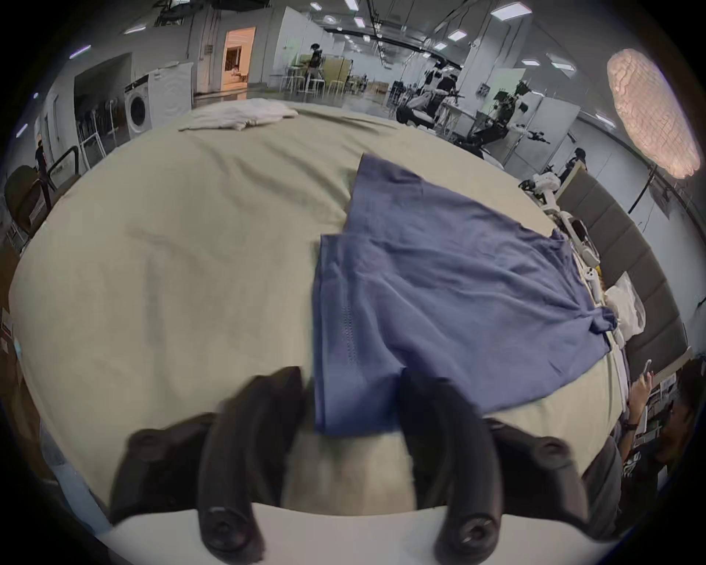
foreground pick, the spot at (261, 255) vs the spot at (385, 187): spot at (261, 255)
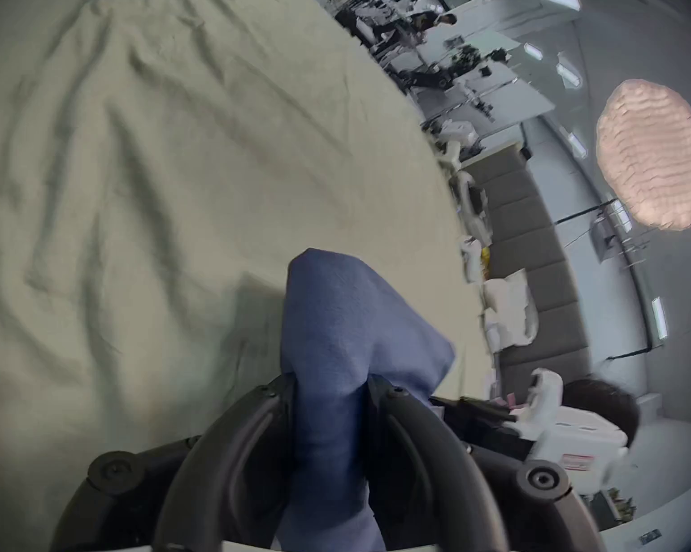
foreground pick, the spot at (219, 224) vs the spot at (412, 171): spot at (219, 224)
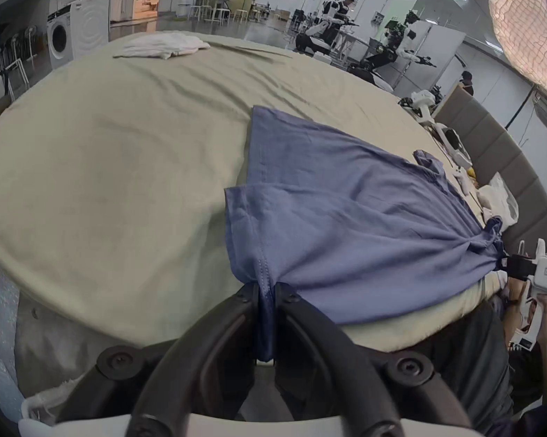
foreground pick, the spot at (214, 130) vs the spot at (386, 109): spot at (214, 130)
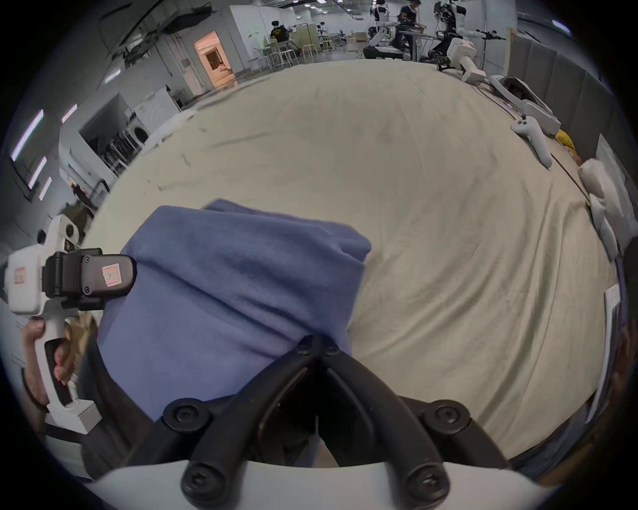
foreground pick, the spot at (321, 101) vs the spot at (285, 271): spot at (285, 271)
